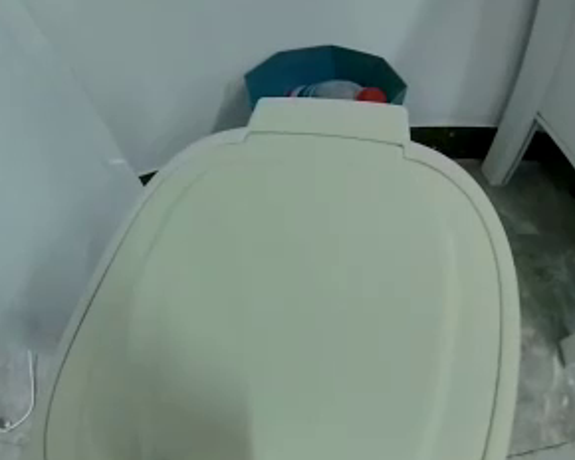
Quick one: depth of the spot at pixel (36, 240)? 24.6 cm.
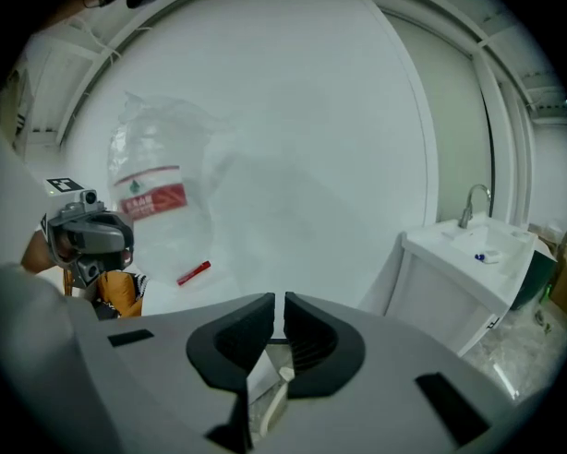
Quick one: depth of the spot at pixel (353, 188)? 52.9 cm.
